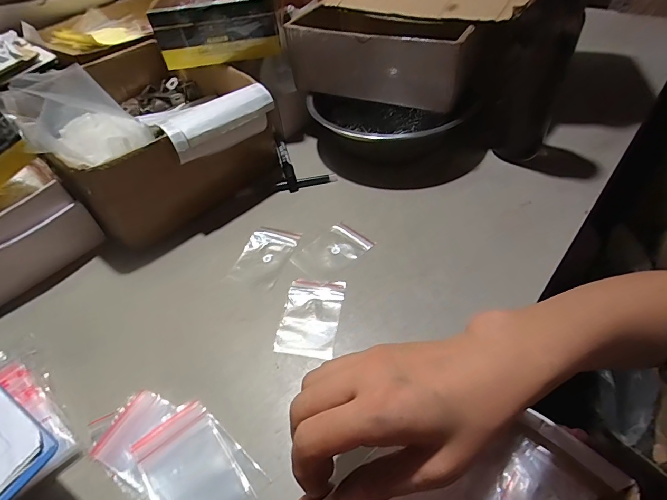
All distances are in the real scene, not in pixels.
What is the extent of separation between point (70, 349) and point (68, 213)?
16.9 cm

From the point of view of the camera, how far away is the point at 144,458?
30.4cm

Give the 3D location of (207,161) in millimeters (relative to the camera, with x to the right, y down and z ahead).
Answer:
(-159, -111, 473)

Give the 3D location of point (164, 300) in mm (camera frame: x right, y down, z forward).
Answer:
(-190, 57, 424)

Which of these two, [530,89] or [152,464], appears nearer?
[152,464]

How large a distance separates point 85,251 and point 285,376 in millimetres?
321

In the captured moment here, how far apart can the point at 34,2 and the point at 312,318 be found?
2.954 ft

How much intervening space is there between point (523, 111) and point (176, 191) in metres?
0.458

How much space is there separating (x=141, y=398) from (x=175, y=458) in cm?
6.6

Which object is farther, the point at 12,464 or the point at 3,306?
the point at 3,306

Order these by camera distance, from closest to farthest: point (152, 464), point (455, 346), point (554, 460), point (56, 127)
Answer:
1. point (455, 346)
2. point (152, 464)
3. point (554, 460)
4. point (56, 127)

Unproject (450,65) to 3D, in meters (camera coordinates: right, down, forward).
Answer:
(0.146, -0.230, 0.471)

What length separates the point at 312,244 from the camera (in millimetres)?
457

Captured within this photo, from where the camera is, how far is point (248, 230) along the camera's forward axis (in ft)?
1.570

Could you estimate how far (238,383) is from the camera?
0.349m

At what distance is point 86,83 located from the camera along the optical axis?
419 mm

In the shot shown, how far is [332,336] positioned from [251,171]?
0.924 ft

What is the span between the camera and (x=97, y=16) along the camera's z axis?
82.9cm

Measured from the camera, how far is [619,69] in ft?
2.370

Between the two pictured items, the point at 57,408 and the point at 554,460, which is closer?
the point at 57,408

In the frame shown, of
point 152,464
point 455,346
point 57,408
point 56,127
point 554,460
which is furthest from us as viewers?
point 56,127

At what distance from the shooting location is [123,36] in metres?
0.733

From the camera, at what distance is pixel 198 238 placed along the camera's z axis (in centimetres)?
48.5
